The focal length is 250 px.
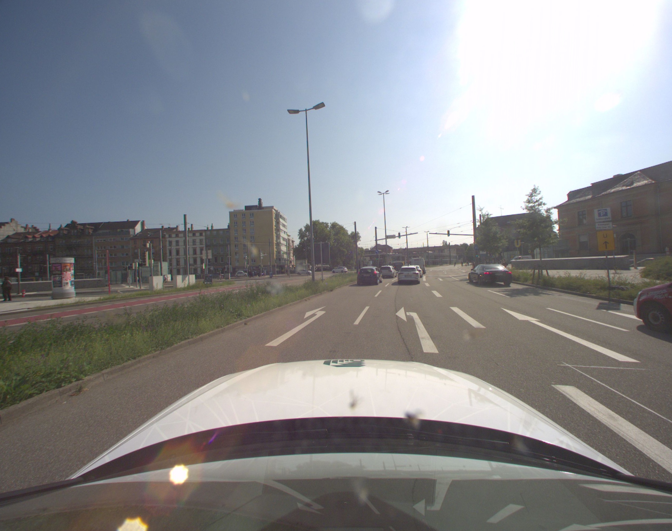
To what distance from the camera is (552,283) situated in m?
13.9

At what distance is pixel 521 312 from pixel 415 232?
30.1 m

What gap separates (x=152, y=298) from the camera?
15.6 m

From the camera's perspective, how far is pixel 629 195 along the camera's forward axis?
3694cm

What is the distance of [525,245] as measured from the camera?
655 inches

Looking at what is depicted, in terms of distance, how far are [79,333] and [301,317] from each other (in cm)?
478

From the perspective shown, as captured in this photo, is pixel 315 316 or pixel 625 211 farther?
pixel 625 211

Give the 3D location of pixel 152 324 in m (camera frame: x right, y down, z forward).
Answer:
(-4.26, 1.35, 5.70)

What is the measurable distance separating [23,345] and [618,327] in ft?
37.3

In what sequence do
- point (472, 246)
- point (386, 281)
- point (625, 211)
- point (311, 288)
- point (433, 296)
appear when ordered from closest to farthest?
1. point (433, 296)
2. point (311, 288)
3. point (386, 281)
4. point (472, 246)
5. point (625, 211)

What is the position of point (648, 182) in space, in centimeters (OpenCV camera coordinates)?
(4285, -1123, 3507)

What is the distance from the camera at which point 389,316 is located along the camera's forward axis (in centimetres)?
749

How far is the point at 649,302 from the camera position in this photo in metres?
5.58

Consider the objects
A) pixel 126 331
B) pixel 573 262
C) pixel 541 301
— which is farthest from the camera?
pixel 573 262

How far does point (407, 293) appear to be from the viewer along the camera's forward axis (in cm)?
1330

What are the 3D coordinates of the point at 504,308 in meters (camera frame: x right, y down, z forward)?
(5.53, 1.47, 8.48)

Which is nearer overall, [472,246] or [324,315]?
[324,315]

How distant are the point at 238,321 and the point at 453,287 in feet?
45.0

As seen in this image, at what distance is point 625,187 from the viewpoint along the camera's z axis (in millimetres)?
37083

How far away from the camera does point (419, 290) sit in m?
14.8

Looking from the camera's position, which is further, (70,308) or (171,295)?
(171,295)

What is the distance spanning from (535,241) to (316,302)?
1523cm

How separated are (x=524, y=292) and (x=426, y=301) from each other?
6229 mm
